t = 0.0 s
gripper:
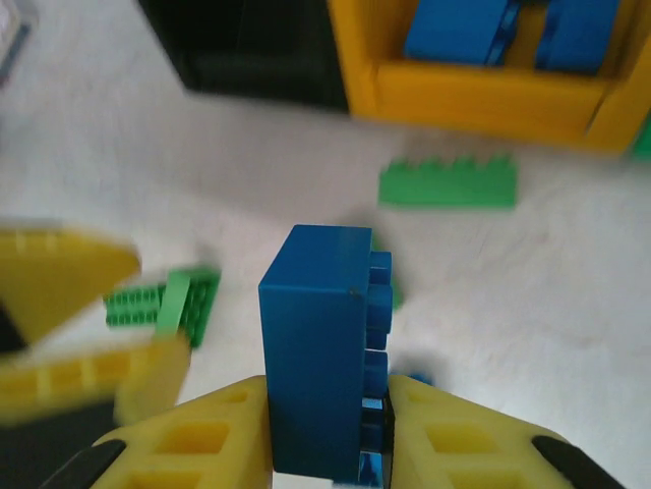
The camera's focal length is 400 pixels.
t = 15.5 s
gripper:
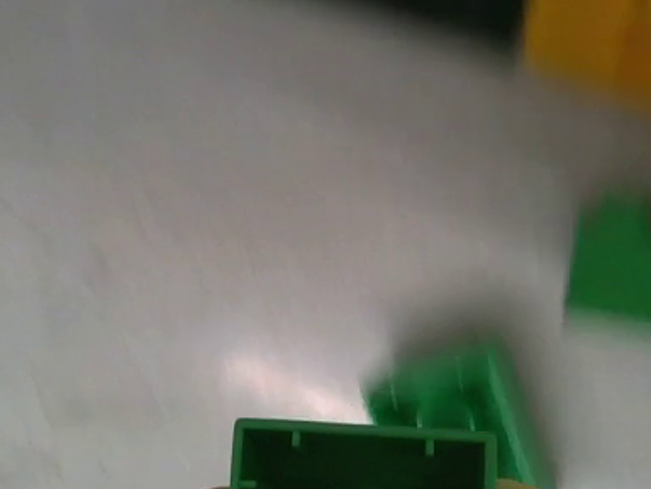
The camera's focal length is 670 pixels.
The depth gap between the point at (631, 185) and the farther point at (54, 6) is 4.5 cm.
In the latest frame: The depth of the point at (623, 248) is 12.0 cm.
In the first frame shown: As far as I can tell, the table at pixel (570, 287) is 19.4 cm from the camera.
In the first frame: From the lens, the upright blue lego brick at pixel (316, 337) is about 7.4 cm away.
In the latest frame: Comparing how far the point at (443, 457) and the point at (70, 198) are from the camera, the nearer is the point at (443, 457).
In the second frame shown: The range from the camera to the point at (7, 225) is 21.0 cm.
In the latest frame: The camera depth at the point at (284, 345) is 18.3 cm.
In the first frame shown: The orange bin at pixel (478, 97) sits 17.0 cm from the camera.
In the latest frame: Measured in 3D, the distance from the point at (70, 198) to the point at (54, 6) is 5.4 cm.
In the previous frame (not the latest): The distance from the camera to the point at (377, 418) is 8.3 cm.
